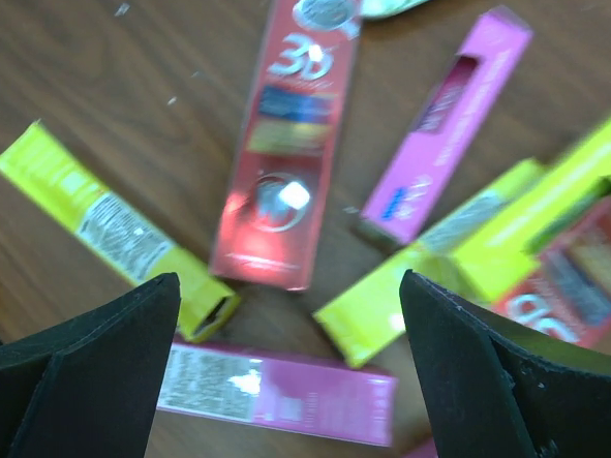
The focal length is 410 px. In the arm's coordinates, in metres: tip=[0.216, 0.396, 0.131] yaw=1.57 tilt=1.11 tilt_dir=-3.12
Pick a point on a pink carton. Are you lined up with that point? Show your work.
Pink carton: at (400, 205)
Spot straight below the gripper: (297, 302)
Gap right in the image ~ 0.061 m
Gap up in the image ~ 0.053 m
Image right, in the arm's axes = (cos(yaw), sin(yaw)) = (cos(1.57), sin(1.57)) = (0.001, 1.000)
Image up, in the arm's axes = (-sin(yaw), cos(yaw)) = (-1.000, 0.001)
Move = gap right * image right + gap up * image up = 0.061 * (0.001, 1.000) + 0.053 * (-1.000, 0.001) = (-0.053, 0.061) m
New position = tip + move = (0.216, 0.396) + (-0.053, 0.061) = (0.163, 0.457) m
Length of the move = sqrt((-0.053)**2 + 0.061**2) = 0.081 m
Lined up (within 0.02 m)? 0.081 >= 0.02, so no
